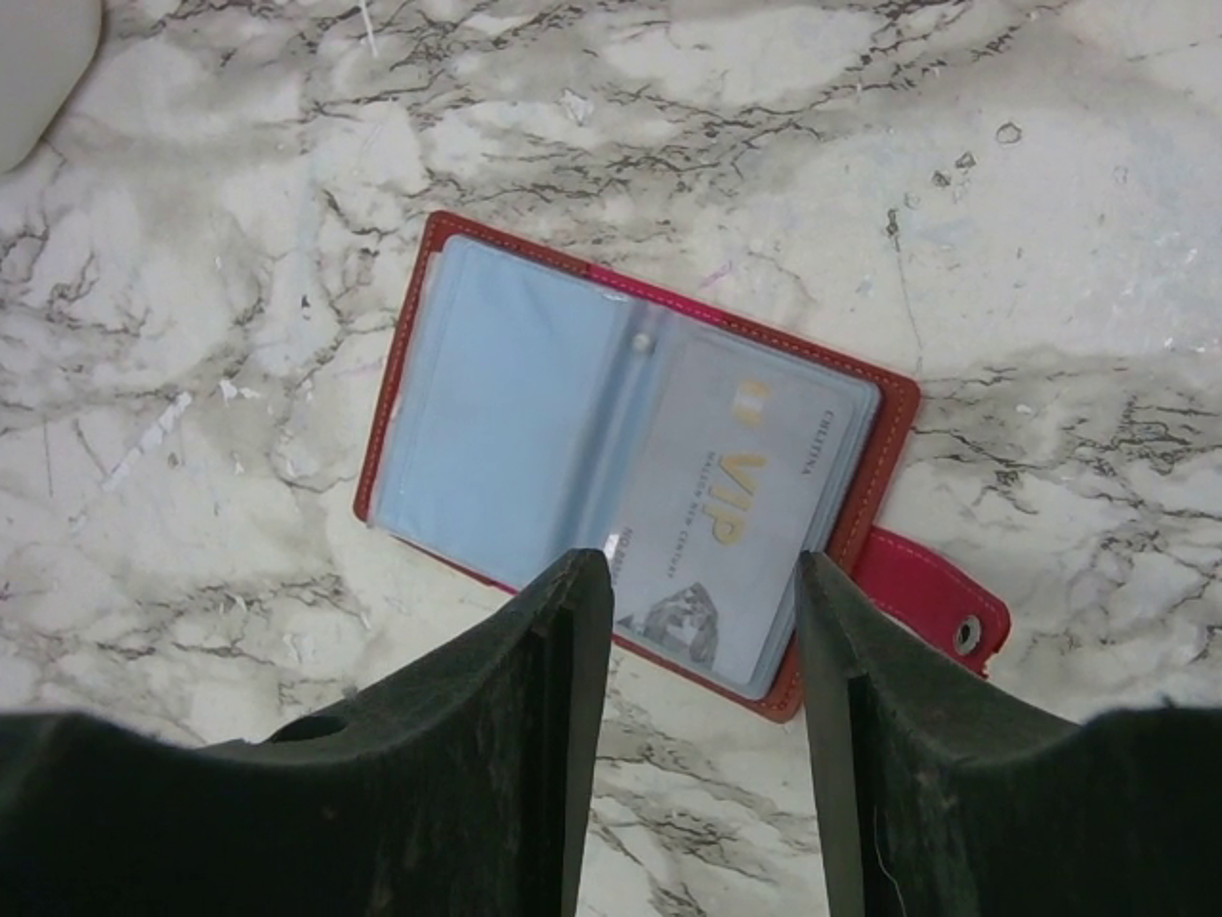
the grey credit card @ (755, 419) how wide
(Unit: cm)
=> around 5.7 cm
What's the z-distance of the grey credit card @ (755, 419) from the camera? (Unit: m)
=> around 0.222 m
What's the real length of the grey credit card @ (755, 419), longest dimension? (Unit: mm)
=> around 92 mm
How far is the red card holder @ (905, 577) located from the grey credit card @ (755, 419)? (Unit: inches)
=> around 2.3 in
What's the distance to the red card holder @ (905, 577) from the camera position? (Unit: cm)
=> around 22.5 cm
